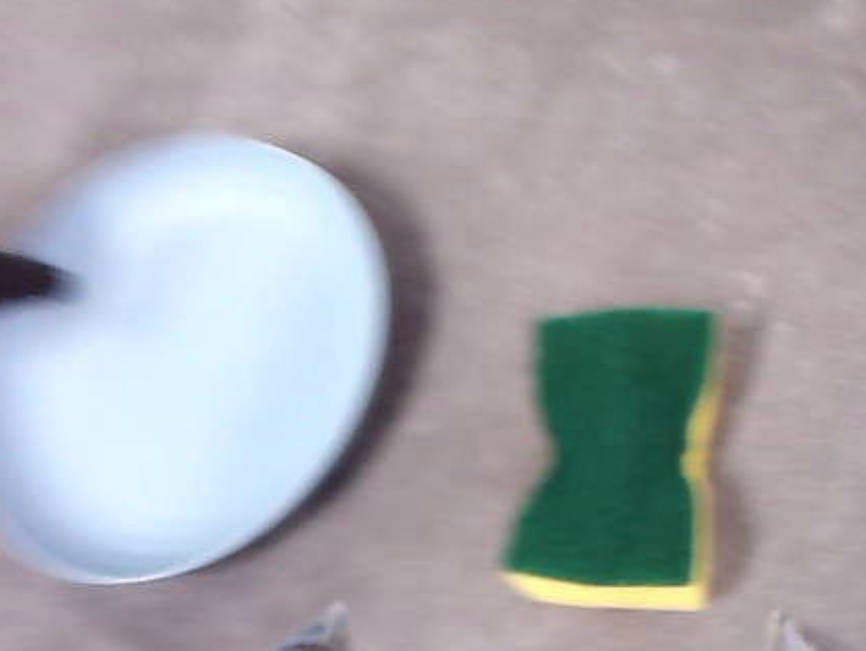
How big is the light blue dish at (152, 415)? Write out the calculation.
Actual size ≈ 20.6 cm
Edges: (53, 574), (290, 154)
Apparent size = √((290 - 53)² + (574 - 154)²) = 482 px
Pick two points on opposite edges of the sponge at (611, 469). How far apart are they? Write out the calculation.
Actual size ≈ 10.3 cm
Edges: (604, 606), (621, 309)
Apparent size = √((621 - 604)² + (606 - 309)²) = 297 px
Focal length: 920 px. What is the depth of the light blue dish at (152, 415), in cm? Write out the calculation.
Depth = focal length · actual size / apparent size = 920 · 20.6 / 482 = 39.3 cm
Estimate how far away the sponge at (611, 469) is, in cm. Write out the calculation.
Depth = focal length · actual size / apparent size = 920 · 10.3 / 297 = 31.9 cm
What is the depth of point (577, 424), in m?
0.320
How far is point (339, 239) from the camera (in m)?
0.400
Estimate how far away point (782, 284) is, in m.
0.347
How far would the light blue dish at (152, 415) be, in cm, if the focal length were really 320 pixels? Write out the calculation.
Depth = focal length · actual size / apparent size = 320 · 20.6 / 482 = 13.7 cm
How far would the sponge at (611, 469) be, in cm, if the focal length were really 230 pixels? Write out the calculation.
Depth = focal length · actual size / apparent size = 230 · 10.3 / 297 = 8.0 cm
